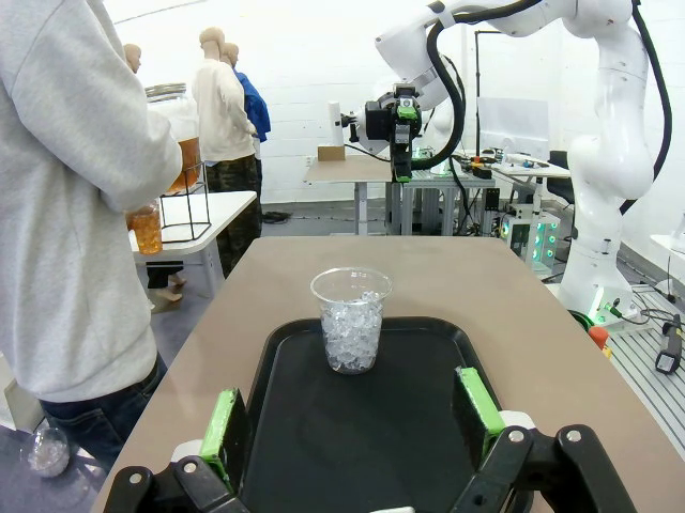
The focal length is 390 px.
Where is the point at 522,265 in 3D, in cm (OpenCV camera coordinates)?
(36.7, 0.5, 73.6)

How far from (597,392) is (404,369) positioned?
250 mm

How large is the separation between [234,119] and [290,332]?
5.991ft

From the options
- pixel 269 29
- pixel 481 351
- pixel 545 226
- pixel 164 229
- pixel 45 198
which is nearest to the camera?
pixel 45 198

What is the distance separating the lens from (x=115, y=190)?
0.371m

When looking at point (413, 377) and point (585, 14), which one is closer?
point (413, 377)

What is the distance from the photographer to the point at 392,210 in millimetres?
2717

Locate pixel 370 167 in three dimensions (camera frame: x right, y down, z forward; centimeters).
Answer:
(17.9, -63.3, 249.1)

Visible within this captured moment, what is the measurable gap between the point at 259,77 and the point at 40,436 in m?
3.647

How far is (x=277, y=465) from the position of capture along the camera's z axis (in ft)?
1.070

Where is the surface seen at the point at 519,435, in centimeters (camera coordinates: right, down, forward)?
(4.9, 4.8, 9.3)

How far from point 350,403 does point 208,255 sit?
83.5 cm

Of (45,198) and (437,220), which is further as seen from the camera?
(437,220)

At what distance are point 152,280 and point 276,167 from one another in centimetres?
202.3

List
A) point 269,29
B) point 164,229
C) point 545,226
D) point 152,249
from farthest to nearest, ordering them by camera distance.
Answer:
1. point 269,29
2. point 545,226
3. point 164,229
4. point 152,249

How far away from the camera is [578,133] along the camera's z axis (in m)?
3.334

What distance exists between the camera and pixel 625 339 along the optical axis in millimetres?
657

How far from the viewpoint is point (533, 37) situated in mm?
3341

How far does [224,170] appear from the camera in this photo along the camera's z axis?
2.069m

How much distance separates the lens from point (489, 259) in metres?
0.767

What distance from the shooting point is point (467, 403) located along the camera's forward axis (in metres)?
0.118

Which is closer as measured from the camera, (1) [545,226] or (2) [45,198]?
(2) [45,198]

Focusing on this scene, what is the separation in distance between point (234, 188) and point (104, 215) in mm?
1768
